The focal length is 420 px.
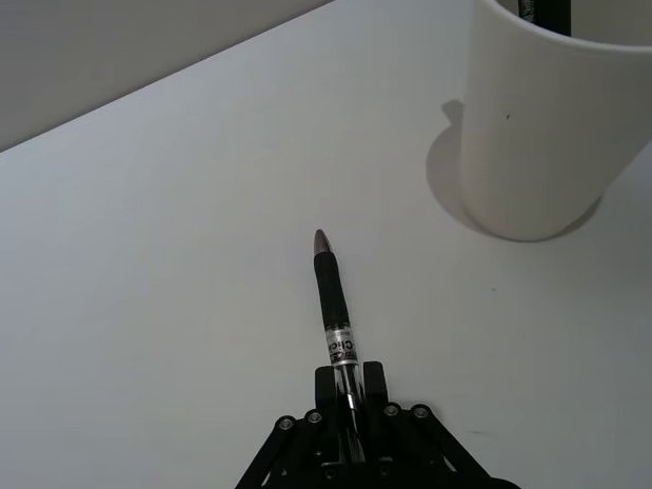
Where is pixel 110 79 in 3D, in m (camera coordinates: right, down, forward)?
(-0.150, -0.115, 0.287)

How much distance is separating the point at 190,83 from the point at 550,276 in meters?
0.262

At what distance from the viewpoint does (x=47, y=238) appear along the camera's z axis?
0.751 feet

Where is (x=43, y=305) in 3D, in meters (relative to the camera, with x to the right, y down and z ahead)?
(-0.142, 0.030, 0.208)

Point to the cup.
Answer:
(551,133)

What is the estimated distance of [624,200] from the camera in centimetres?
22.3

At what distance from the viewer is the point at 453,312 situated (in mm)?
199

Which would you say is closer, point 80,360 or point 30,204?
point 80,360

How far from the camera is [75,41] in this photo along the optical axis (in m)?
0.262

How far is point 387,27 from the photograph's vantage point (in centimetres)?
30.9

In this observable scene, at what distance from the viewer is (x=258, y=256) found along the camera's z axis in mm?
217

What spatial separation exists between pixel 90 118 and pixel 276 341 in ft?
0.658

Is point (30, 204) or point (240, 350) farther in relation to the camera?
point (30, 204)

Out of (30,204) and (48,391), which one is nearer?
(48,391)

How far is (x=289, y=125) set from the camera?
0.268 meters

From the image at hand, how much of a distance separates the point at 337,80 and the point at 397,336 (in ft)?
0.600

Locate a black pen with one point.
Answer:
(332, 300)

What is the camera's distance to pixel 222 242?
22.1cm

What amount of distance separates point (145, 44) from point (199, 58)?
0.128 feet
